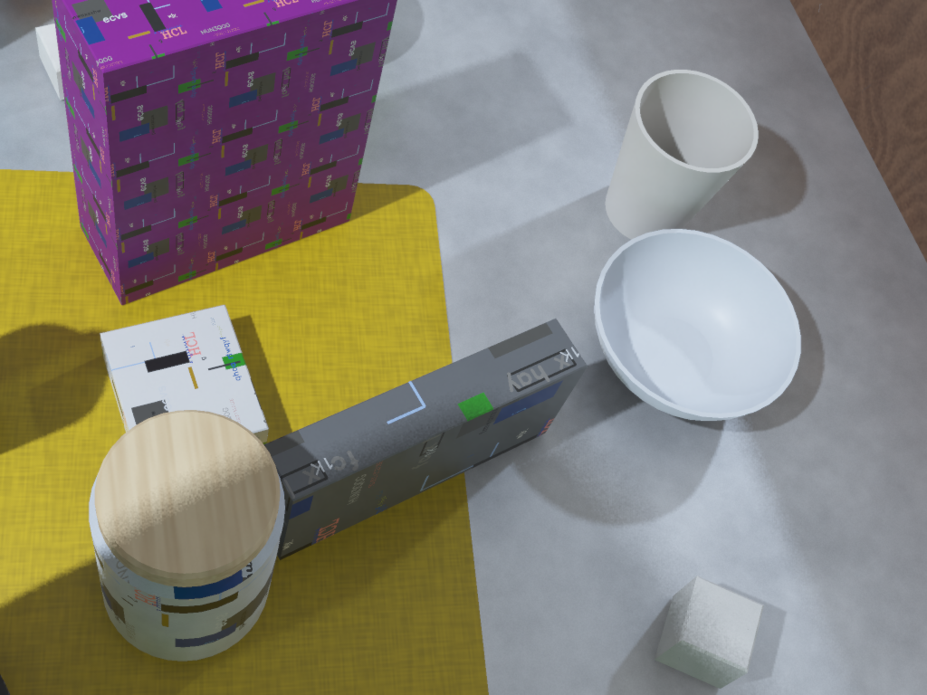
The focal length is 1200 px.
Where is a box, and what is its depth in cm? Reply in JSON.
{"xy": [421, 433], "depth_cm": 62.2}
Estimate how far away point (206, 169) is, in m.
0.651
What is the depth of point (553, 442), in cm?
74.1
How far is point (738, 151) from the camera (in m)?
0.778
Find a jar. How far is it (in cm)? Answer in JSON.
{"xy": [186, 533], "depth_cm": 52.6}
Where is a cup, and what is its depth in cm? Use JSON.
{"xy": [688, 134], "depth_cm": 81.5}
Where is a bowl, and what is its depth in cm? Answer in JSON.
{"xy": [696, 325], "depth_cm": 80.0}
